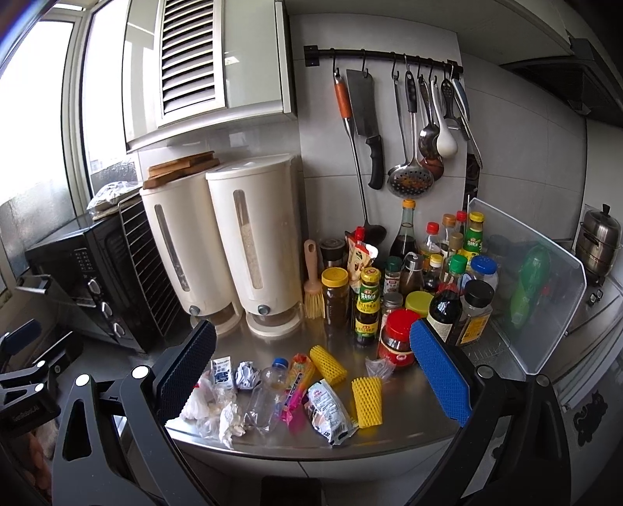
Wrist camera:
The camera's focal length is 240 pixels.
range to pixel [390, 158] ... 522mm
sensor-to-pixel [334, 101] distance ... 467mm
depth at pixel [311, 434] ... 331mm
